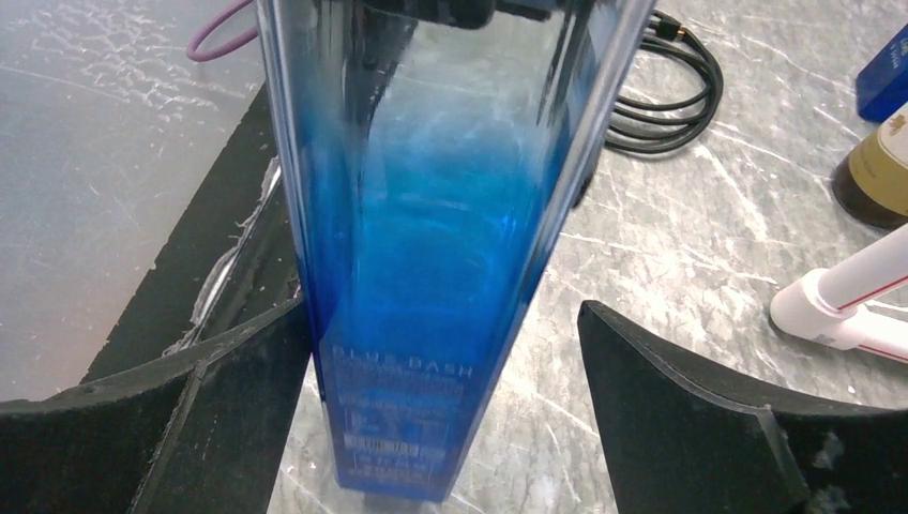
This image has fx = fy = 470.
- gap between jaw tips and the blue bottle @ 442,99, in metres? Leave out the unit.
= 0.078
